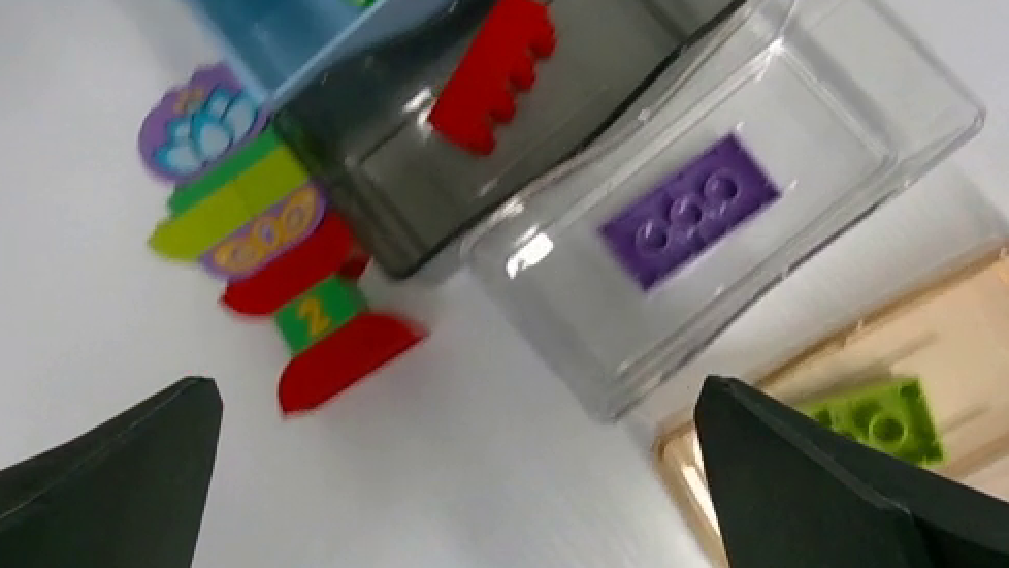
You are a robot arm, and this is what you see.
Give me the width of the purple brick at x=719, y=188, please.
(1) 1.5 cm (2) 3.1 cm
(2)
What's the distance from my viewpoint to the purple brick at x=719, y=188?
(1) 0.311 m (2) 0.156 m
(1)
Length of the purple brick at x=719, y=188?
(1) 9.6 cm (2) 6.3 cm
(2)
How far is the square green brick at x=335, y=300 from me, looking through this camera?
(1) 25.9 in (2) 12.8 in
(2)
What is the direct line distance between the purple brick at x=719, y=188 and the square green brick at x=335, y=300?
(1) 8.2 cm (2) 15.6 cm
(2)
